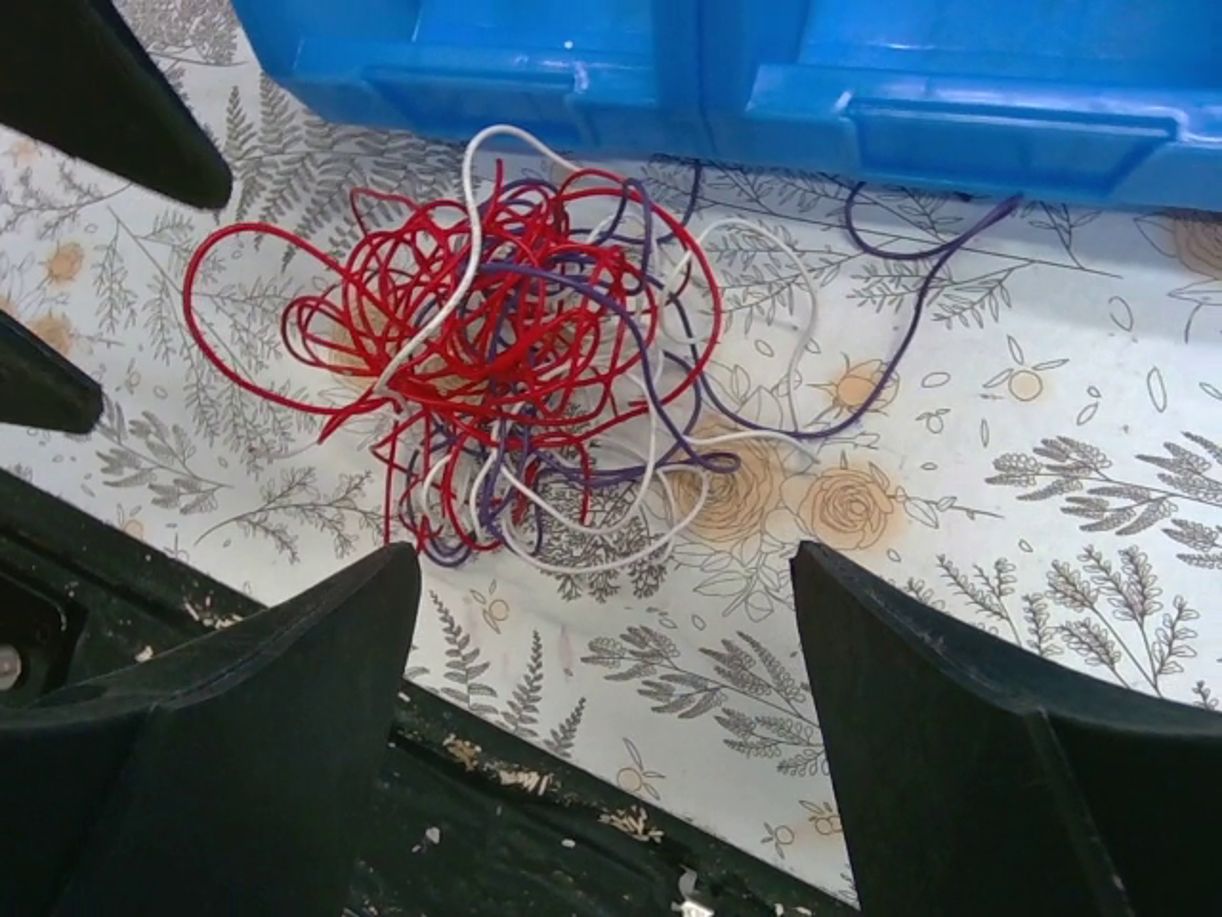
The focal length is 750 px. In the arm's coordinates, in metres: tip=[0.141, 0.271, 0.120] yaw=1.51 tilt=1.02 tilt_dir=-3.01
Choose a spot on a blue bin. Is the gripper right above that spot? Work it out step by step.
Blue bin: pixel (1062, 100)
Going straight down, the gripper lands at: (705, 560)
Offset right in the image: about 0.100 m
Offset up in the image: about 0.111 m
Image right, in the arm's axes = (cos(yaw), sin(yaw)) = (cos(1.51), sin(1.51)) = (0.061, 0.998)
Image up, in the arm's axes = (-sin(yaw), cos(yaw)) = (-0.998, 0.061)
Move = offset right * image right + offset up * image up = 0.100 * (0.061, 0.998) + 0.111 * (-0.998, 0.061) = (-0.105, 0.107) m
Goal = tip + move = (0.141, 0.271) + (-0.105, 0.107) = (0.036, 0.378) m
Distance to move = sqrt((-0.105)^2 + 0.107^2) = 0.150 m
Lined up (within 0.02 m)? 0.150 >= 0.02, so no
